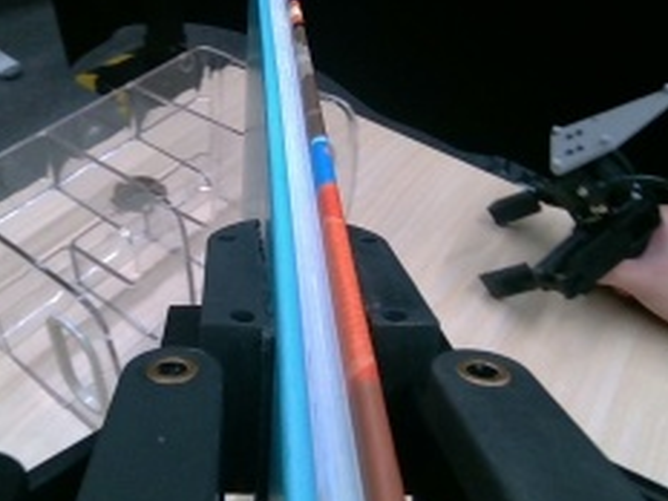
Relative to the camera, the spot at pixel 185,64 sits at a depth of 18.3 in.
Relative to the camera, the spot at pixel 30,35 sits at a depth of 76.1 in.
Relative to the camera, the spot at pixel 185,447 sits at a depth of 2.3 in.
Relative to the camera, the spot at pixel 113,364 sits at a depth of 11.9 in.
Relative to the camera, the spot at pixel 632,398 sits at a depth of 18.9 in.
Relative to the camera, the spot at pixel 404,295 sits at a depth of 3.4 in.
